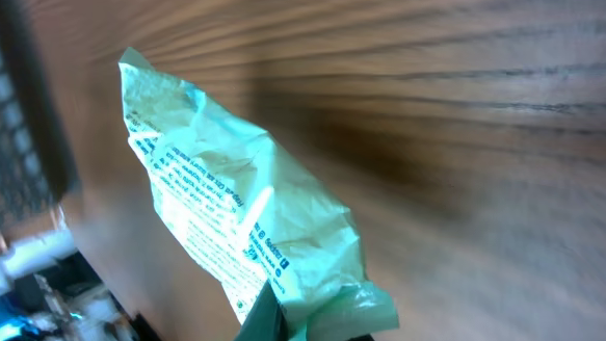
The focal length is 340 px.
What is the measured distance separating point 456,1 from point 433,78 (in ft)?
0.077

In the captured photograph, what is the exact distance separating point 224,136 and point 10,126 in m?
0.524

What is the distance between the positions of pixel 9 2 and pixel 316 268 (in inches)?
23.09

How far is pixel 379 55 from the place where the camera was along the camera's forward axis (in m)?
0.122

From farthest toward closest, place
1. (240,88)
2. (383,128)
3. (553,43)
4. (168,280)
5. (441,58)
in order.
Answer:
1. (168,280)
2. (240,88)
3. (383,128)
4. (441,58)
5. (553,43)

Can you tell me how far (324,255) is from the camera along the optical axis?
0.085 metres

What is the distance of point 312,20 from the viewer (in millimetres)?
137

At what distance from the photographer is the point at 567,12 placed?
0.084m

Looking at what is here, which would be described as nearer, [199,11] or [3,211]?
[199,11]

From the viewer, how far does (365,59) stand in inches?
4.97

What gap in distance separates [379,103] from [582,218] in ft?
0.236

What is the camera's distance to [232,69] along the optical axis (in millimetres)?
182

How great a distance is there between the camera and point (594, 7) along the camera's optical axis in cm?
8.0

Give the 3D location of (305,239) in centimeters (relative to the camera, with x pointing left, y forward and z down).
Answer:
(-0.1, 8.7, 1.8)

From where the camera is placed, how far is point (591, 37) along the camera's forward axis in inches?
3.23

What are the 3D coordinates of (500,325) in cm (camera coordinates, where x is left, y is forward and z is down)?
(-7.2, 12.3, 5.7)

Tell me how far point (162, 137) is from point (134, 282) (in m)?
0.468

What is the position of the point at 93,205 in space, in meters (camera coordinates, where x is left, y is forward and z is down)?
(0.326, 0.522, 0.054)

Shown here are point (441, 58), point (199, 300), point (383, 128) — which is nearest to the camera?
point (441, 58)

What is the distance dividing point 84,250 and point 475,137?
82.3 centimetres

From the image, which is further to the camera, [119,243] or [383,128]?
[119,243]

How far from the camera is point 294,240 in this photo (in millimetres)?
86
